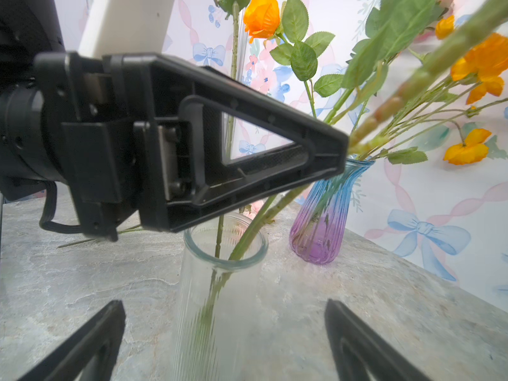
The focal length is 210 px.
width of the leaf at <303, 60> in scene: 0.041 m
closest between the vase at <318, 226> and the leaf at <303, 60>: the leaf
